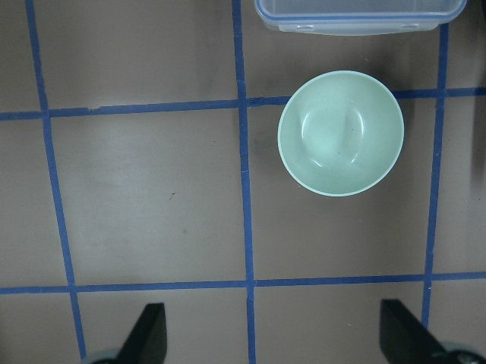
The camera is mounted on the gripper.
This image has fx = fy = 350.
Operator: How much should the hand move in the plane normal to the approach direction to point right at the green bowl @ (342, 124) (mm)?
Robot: Move the gripper 103 millimeters right and 100 millimeters up.
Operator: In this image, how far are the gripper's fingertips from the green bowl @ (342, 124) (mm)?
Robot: Around 314 millimeters to the green bowl.
